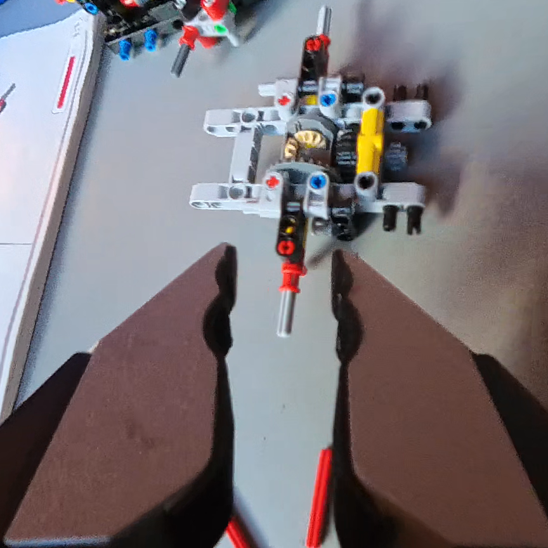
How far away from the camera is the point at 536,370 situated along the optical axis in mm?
153

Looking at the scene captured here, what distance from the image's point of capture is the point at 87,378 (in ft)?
0.289

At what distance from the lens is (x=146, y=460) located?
73 millimetres

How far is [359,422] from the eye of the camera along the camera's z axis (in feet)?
0.258

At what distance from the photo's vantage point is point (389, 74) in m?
0.207

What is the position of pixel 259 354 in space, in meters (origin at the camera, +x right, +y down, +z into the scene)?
(-0.005, 0.032, 0.191)

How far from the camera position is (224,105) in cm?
23.6

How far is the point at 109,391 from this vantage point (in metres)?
0.086

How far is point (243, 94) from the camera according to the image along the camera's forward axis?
23.4 cm

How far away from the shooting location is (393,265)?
182 mm
